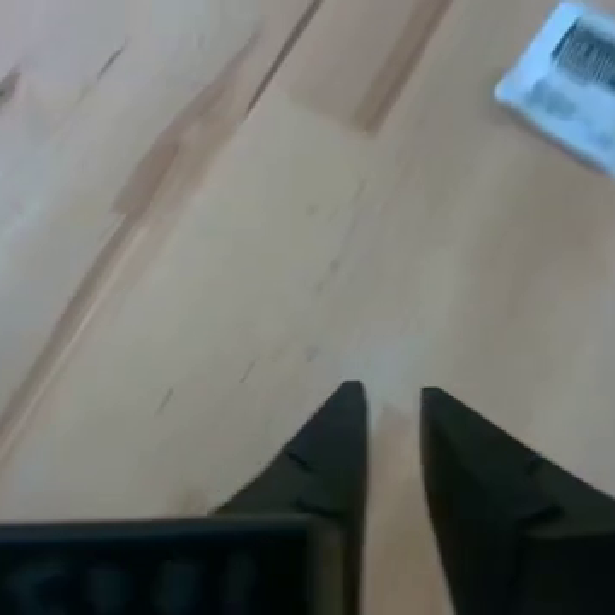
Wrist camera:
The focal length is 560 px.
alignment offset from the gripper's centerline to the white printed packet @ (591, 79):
right: 77 millimetres, then up: 67 millimetres
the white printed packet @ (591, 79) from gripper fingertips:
155 millimetres
